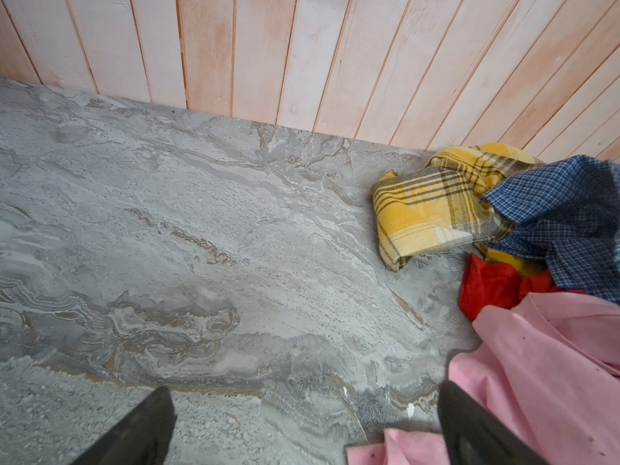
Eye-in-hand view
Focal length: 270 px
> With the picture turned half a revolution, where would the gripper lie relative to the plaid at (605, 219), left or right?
Right.
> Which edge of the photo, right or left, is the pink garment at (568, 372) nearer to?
Right.
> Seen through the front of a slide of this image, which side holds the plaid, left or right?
Right.
